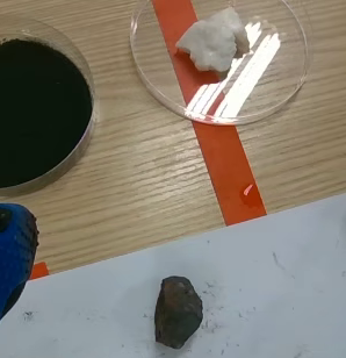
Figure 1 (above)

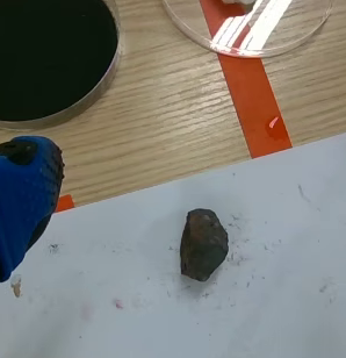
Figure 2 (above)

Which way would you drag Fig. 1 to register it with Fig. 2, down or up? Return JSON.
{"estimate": "up"}
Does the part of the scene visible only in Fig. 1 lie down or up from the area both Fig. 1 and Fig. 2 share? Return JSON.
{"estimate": "up"}
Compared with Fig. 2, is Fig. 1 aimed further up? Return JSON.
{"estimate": "yes"}
